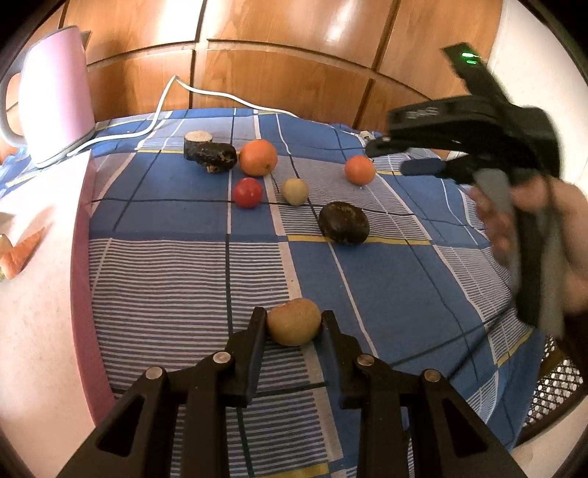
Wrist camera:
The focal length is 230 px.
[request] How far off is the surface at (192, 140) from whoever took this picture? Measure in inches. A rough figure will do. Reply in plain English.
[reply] Along the camera's viewing axis, the surface at (192, 140) is 8 inches out.
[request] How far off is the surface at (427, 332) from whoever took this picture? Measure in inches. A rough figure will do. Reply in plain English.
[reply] Along the camera's viewing axis, the surface at (427, 332) is 5 inches out.
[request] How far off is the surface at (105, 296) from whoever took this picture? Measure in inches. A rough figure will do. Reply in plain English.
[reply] Along the camera's viewing axis, the surface at (105, 296) is 4 inches out.
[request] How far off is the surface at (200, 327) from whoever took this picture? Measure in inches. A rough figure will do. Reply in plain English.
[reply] Along the camera's viewing axis, the surface at (200, 327) is 4 inches out.
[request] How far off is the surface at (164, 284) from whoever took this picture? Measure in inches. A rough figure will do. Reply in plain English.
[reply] Along the camera's viewing axis, the surface at (164, 284) is 5 inches out.
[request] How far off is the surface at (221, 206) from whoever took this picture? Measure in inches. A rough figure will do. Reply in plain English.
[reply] Along the camera's viewing axis, the surface at (221, 206) is 7 inches out.
